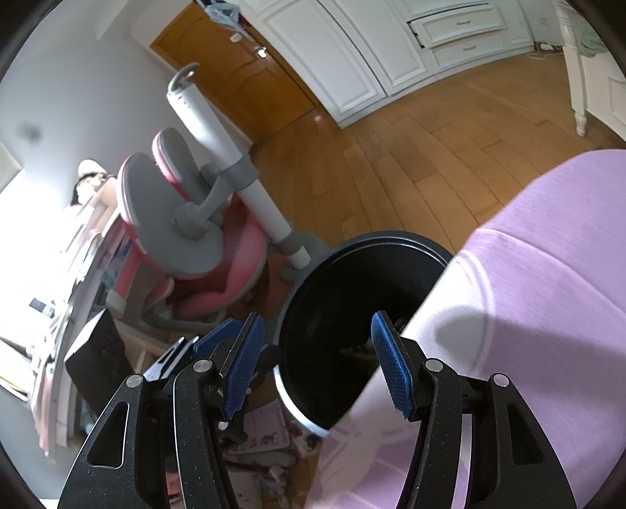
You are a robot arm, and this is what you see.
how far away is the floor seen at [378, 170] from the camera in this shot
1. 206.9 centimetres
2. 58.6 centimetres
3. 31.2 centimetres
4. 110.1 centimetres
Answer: 4
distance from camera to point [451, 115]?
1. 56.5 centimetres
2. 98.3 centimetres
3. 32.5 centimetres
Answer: 2
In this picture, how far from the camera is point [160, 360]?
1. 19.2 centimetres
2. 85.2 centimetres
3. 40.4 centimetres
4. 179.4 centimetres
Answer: 1
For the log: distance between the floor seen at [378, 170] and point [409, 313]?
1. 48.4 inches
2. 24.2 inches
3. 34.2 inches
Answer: 3
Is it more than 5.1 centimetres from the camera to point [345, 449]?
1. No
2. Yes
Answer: 2
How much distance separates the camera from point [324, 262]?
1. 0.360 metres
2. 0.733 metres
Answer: 1
